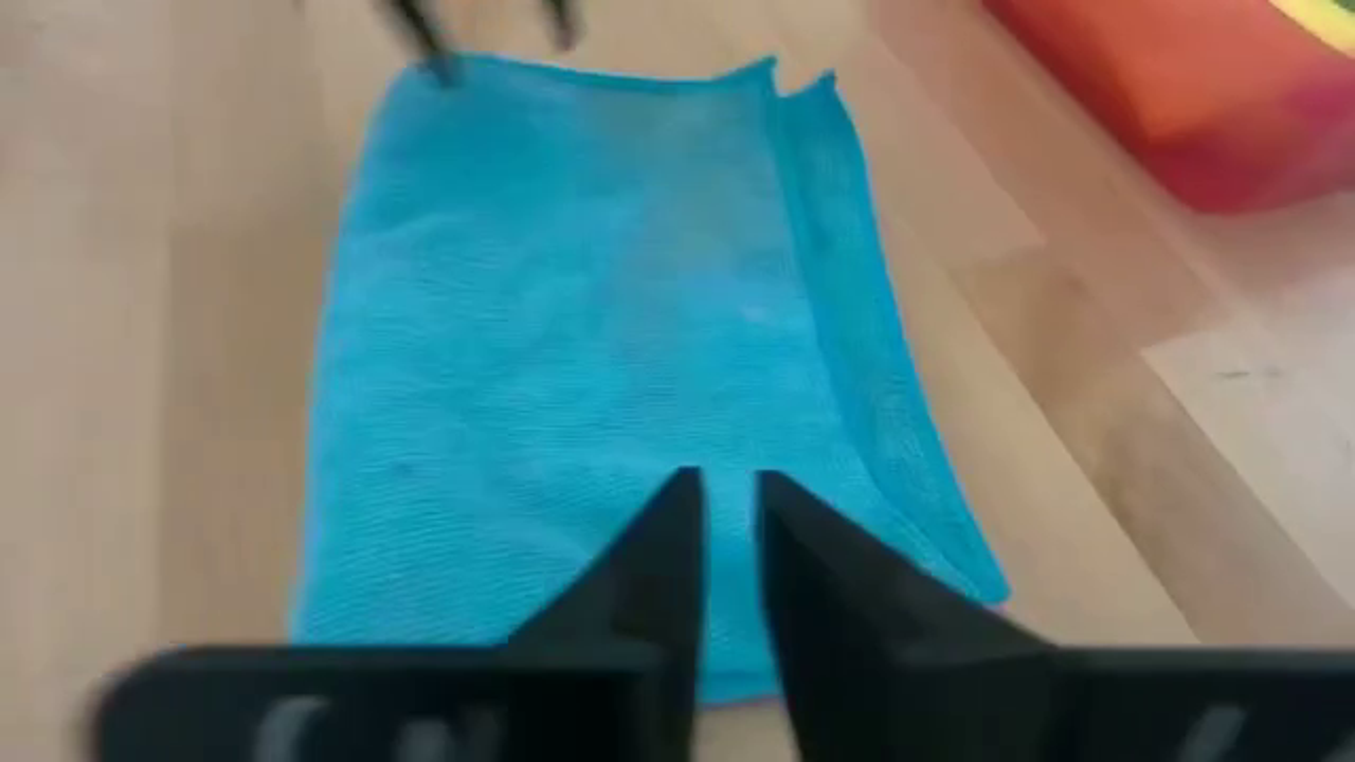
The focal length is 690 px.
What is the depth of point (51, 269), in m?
0.199
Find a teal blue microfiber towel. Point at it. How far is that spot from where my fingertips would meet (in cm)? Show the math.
Where the fingertips would meet: pixel (745, 499), depth ≈ 10.9 cm
Teal blue microfiber towel: pixel (608, 320), depth ≈ 19.7 cm
Ahead = object depth − fingertip depth = 19.7 − 10.9 = 8.8 cm
Right of the fingertips ≈ -3.1 cm
Down from the fingertips ≈ -3.6 cm
Distance = √(ahead² + right² + down²) = √(8.8² + (-3.1)² + (-3.6)²) = 10.0 cm
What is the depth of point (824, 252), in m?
0.215
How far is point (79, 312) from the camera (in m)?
0.193
